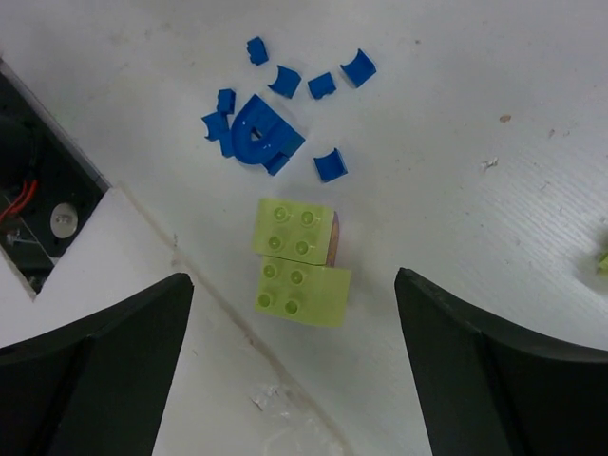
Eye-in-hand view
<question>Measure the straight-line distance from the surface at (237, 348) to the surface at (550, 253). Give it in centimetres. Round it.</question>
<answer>Roughly 19 cm.</answer>
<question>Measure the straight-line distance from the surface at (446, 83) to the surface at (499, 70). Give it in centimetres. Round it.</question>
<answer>Roughly 3 cm.</answer>
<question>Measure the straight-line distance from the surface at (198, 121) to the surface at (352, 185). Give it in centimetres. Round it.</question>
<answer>Roughly 13 cm.</answer>
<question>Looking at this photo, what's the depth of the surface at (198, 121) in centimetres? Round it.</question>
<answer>Looks like 28 cm.</answer>
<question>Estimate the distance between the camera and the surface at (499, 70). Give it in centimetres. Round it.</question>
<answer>The surface at (499, 70) sits about 21 cm away.</answer>
